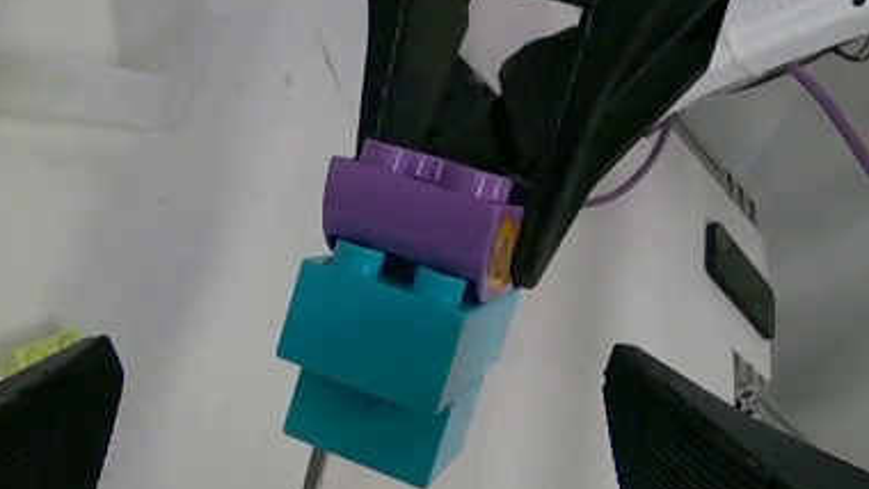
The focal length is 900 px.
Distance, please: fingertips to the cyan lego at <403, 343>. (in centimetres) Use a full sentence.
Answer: The Euclidean distance from the gripper fingertips to the cyan lego at <403, 343> is 0.8 cm.
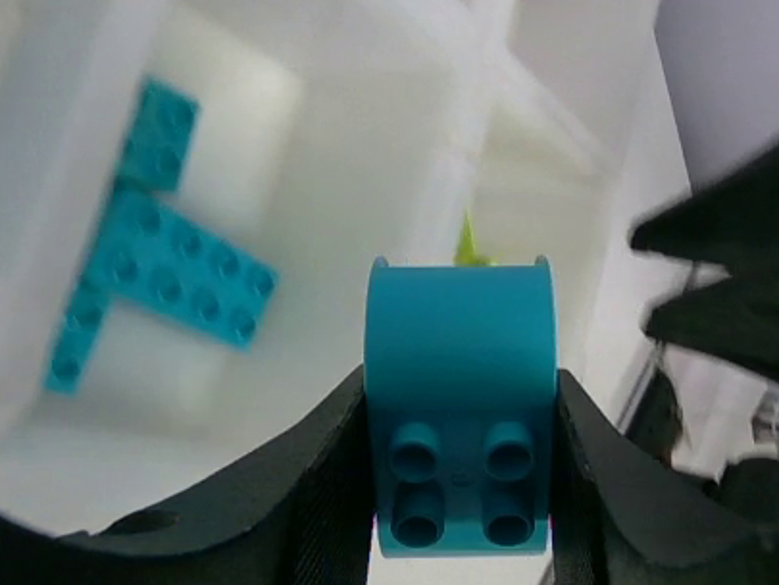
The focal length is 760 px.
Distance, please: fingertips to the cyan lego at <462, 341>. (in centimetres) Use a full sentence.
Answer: The Euclidean distance from the gripper fingertips to the cyan lego at <462, 341> is 3.0 cm.
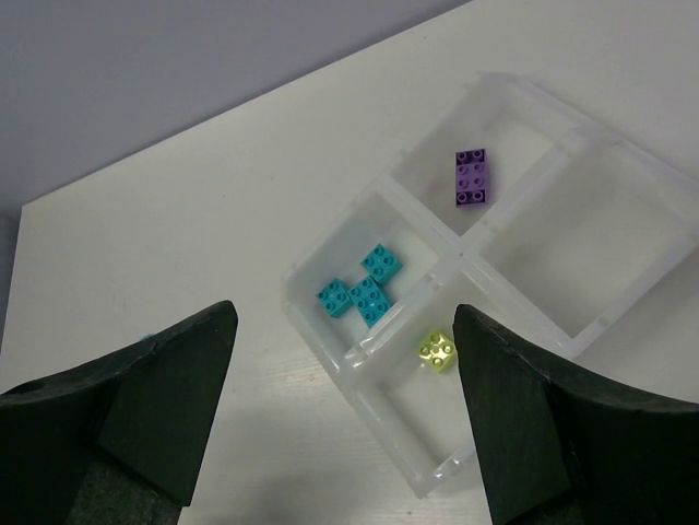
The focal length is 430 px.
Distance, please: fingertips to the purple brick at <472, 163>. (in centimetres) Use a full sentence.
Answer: The Euclidean distance from the gripper fingertips to the purple brick at <472, 163> is 34.4 cm.
